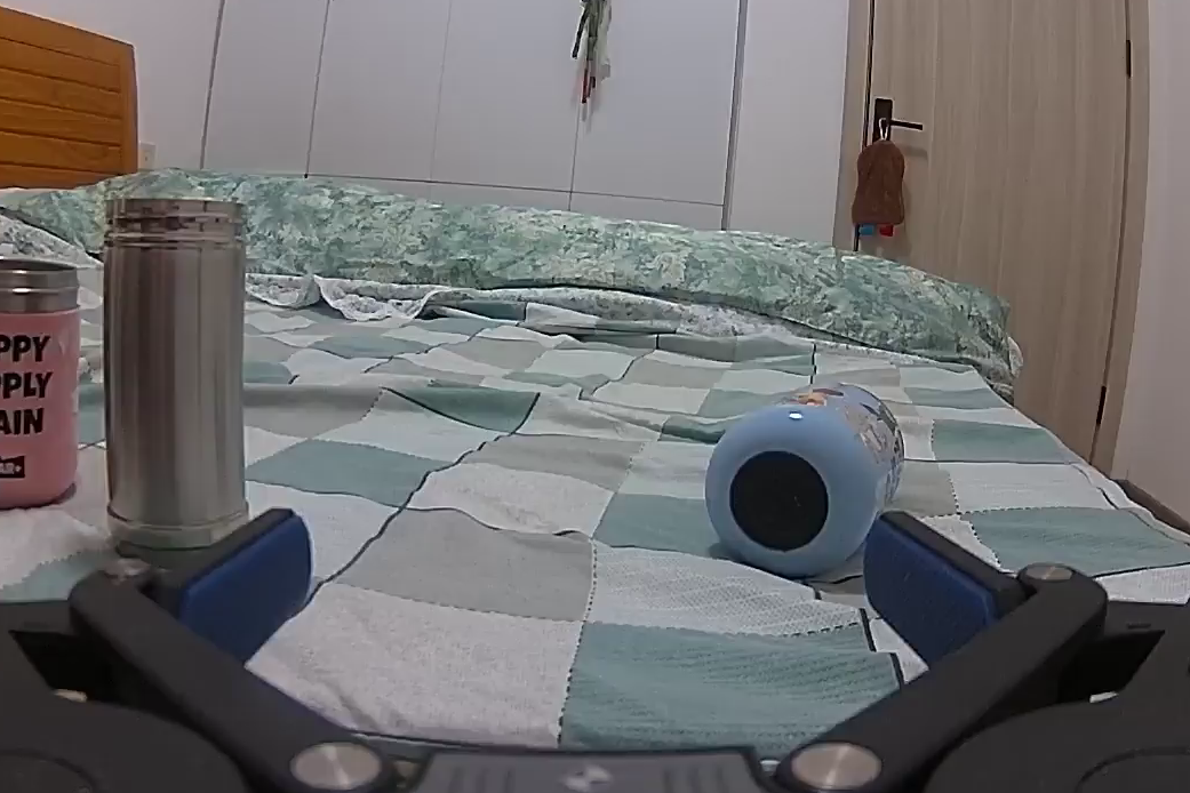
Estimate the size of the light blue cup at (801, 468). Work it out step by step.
True size ≈ 7.9 cm
Edge pixels: (778, 401), (837, 567)
Size in the image = sqrt((837 - 778)^2 + (567 - 401)^2) = 176 px
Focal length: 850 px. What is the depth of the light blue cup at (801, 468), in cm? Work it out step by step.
Depth = focal length * true size / size in the image = 850 * 7.9 / 176 = 38.2 cm
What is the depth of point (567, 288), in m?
1.14
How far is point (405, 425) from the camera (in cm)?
57.5
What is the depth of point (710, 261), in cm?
116.4
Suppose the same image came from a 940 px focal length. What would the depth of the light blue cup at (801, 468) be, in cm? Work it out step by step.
Depth = focal length * true size / size in the image = 940 * 7.9 / 176 = 42.2 cm
